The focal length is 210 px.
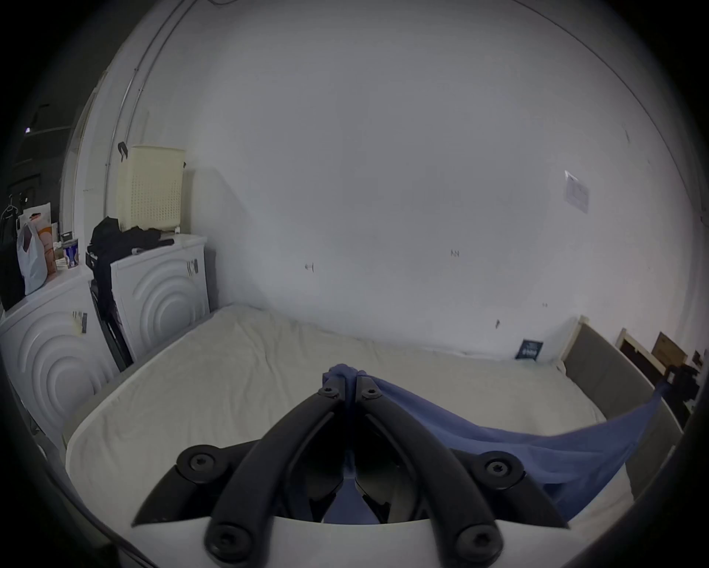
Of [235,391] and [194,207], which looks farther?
[194,207]

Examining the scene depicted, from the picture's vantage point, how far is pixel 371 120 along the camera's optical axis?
2.396ft

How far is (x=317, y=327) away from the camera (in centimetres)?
99.6

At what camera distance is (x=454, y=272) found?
2.876 feet

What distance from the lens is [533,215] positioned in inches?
28.32

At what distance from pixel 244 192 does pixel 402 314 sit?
101.3 cm

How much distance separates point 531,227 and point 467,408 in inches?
33.28

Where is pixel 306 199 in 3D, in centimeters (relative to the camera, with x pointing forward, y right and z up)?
(89.5, -21.9, 38.9)

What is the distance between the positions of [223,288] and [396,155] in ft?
3.886

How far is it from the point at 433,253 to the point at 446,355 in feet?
1.586

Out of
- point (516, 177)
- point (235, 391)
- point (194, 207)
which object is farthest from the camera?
point (194, 207)

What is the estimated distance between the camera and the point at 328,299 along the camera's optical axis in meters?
1.022

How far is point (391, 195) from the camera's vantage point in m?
0.828

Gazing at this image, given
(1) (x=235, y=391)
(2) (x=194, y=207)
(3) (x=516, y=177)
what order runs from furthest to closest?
(2) (x=194, y=207)
(3) (x=516, y=177)
(1) (x=235, y=391)

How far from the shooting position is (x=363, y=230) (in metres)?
0.895

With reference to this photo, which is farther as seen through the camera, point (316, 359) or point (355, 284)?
point (355, 284)

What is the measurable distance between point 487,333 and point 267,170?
1.376 metres

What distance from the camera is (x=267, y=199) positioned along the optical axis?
3.034 feet

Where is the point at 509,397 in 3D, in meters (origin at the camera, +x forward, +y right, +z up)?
(0.635, 0.641, -0.464)

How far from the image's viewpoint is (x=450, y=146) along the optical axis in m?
0.710

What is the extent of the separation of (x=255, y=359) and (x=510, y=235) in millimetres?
1185

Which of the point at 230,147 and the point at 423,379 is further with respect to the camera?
the point at 230,147

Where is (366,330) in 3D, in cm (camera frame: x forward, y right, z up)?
(103.1, 5.8, -22.3)
